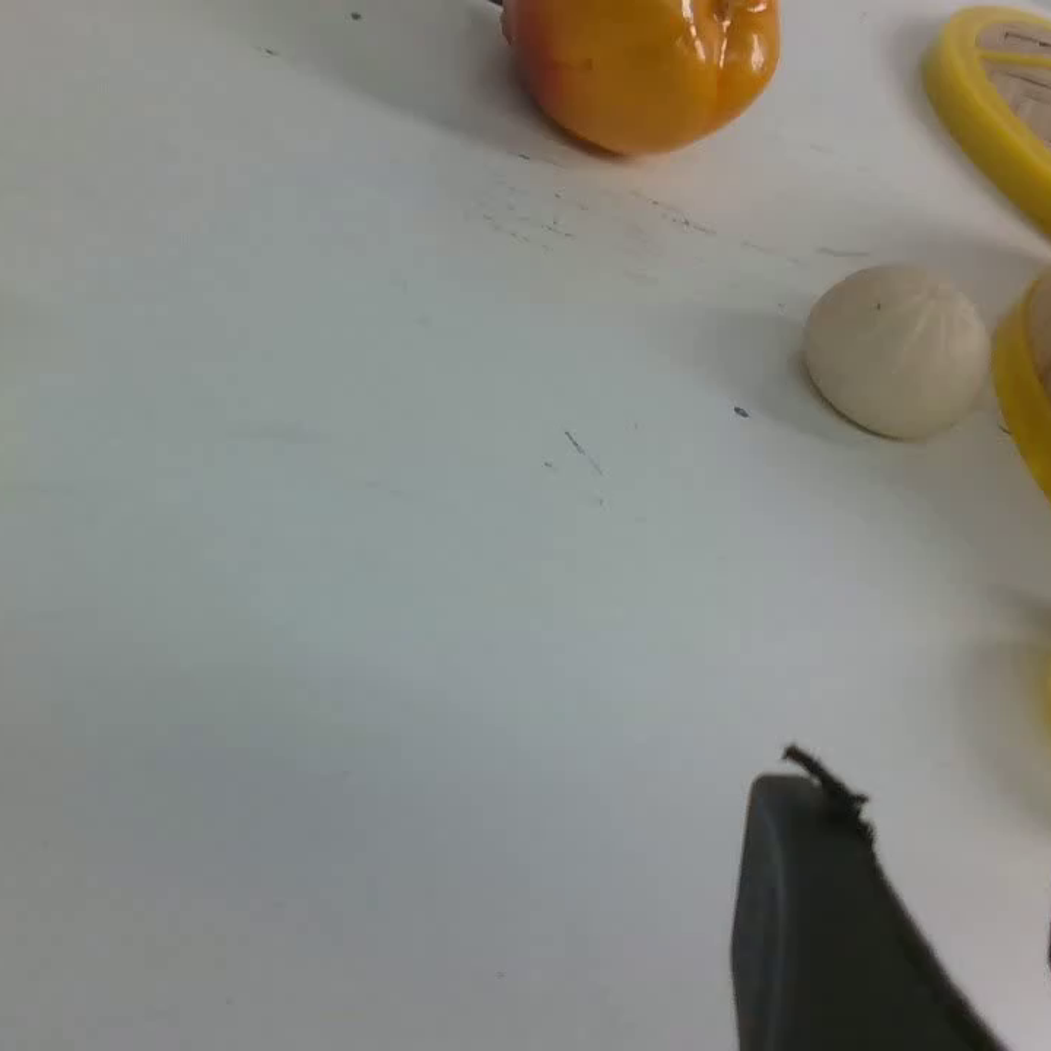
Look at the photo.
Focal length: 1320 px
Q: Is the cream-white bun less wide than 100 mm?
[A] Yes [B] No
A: A
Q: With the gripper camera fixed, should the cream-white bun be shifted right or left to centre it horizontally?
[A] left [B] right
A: A
